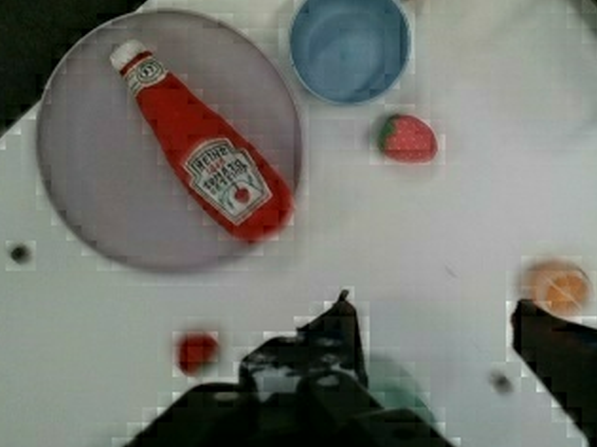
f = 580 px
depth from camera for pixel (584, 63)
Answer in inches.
About 21.8 in.
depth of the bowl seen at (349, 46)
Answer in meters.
About 0.544 m.
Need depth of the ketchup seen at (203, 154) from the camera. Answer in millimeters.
About 488 mm.
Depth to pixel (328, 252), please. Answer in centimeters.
About 55.4 cm.
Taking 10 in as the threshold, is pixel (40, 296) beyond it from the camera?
Yep.
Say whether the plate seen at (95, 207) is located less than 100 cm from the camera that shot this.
Yep.
